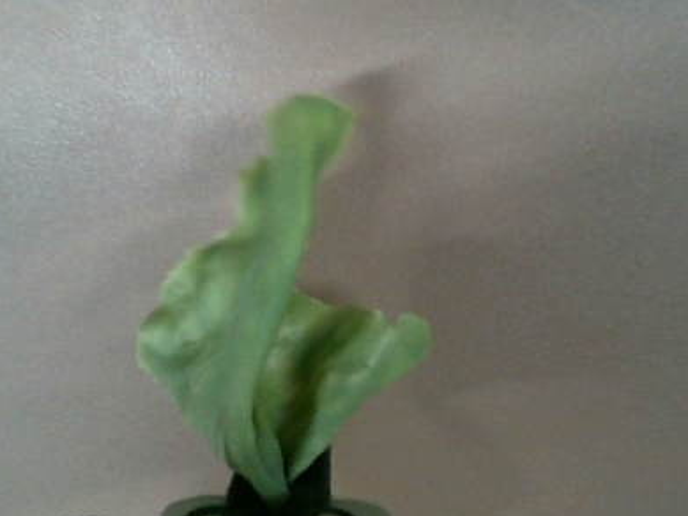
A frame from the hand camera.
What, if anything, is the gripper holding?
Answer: A piece of leafy lettuce
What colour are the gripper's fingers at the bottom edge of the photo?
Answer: Black
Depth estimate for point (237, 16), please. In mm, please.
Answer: 167 millimeters
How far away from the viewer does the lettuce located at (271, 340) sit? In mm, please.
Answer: 134 millimeters
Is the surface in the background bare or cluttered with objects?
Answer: Bare
